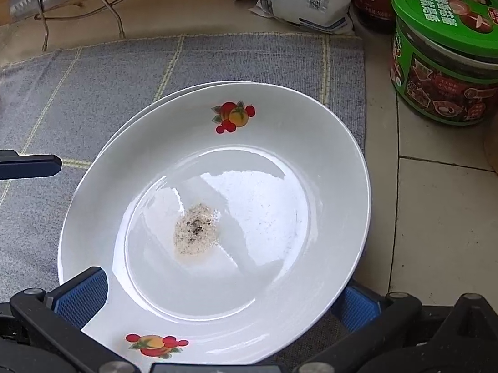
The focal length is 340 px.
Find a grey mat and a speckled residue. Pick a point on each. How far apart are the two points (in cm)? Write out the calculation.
Grey mat: pixel (183, 64), depth ≈ 30.6 cm
Speckled residue: pixel (195, 230), depth ≈ 19.4 cm
Difference across the image ≈ 14.6 cm
Depth difference = 30.6 − 19.4 = 11.2 cm
Distance = √(difference across the image² + depth difference²) = √(14.6² + 11.2²) = 18.4 cm
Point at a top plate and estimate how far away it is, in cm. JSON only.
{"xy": [229, 200], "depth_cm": 19.6}
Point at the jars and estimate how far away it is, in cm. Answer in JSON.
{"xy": [456, 50], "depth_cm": 15.2}
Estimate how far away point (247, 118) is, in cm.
20.1
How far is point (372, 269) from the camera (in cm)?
18.7
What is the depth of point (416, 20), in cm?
16.2
